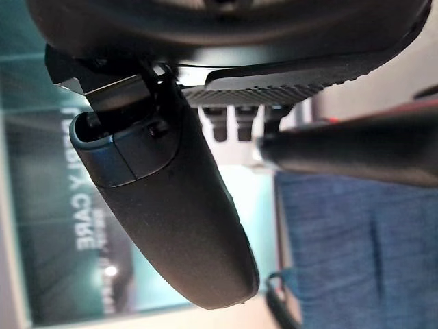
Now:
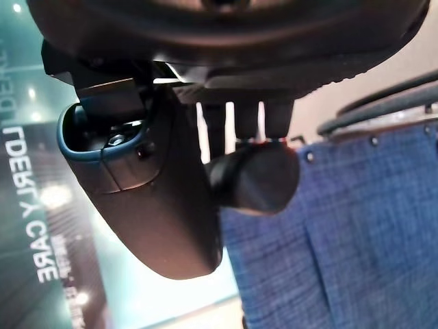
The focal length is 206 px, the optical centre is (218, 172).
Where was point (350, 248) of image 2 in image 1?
[418, 245]
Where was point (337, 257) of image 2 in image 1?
[403, 252]
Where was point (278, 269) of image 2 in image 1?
[338, 253]
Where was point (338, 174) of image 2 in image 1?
hidden
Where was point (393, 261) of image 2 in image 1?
out of view
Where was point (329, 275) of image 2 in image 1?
[392, 269]
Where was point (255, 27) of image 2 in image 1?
on the gripper
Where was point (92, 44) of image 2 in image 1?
on the gripper
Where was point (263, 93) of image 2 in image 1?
on the gripper
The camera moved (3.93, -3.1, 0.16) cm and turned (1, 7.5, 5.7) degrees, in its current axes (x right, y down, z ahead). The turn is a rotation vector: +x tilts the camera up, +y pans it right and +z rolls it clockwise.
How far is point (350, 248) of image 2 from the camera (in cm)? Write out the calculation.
Same point in image 1: (418, 245)
Lens distortion: small
With the camera's turn undone = (418, 245) rotated by (-1, -7.5, -5.7) degrees = (378, 224)
Parallax in x = 378 - 350 = 28 px
Pixels from centre = 378 - 218 = 160 px
Depth = (focal length * move right - pixels from centre * move ahead) / parallax = (206 * 3.93 - 160 * 0.16) / 28 = (809.58 - 25.6) / 28 = 783.98 / 28 = 28.0 cm
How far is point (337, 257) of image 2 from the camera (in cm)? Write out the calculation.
Same point in image 1: (403, 252)
Lens distortion: small
With the camera's turn undone = (403, 252) rotated by (-1, -7.5, -5.7) degrees = (366, 232)
Parallax in x = 366 - 337 = 29 px
Pixels from centre = 366 - 218 = 148 px
Depth = (focal length * move right - pixels from centre * move ahead) / parallax = (206 * 3.93 - 148 * 0.16) / 29 = (809.58 - 23.68) / 29 = 785.9 / 29 = 27.1 cm
